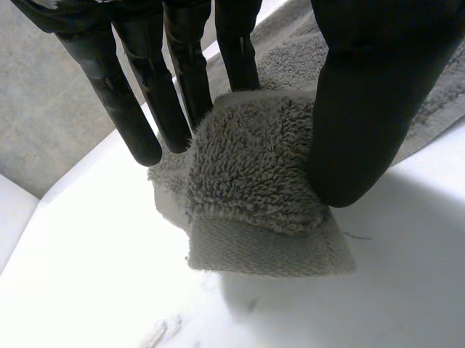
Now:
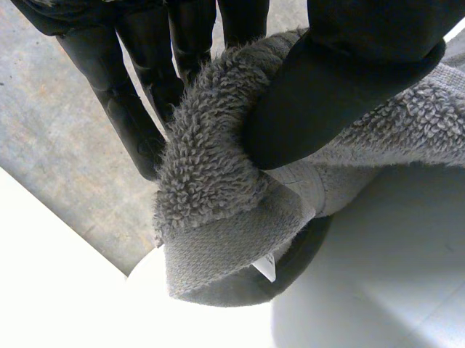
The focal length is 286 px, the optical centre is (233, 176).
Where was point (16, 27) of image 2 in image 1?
out of view
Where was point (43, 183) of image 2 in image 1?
out of view
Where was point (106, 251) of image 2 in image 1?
[11, 173]
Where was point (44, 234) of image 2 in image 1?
out of view
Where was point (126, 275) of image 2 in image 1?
[38, 198]
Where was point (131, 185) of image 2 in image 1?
[31, 95]
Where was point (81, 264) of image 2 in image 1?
out of view
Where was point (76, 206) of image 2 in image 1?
out of view
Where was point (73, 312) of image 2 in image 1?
out of view
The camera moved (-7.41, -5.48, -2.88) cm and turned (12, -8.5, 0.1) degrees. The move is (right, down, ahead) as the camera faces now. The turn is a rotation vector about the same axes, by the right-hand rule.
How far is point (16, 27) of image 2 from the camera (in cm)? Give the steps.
Same point in image 1: out of view, so can't triangulate
Depth ≈ 55.5 cm
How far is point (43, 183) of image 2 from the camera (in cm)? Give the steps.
Same point in image 1: out of view, so can't triangulate
Depth ≈ 61.9 cm
